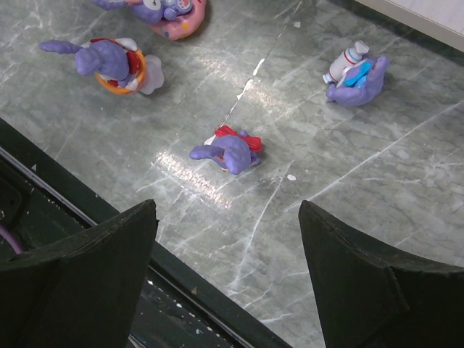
Query: Which side of the fingers is the purple toy at (x=233, y=150) on, and how far over? Give it in centimetres.
Result: Right by 0.2 centimetres
Query: What's the approach-axis offset to the purple toy at (x=233, y=150) from the fingertips? Give it in centimetres.
Result: 5.9 centimetres
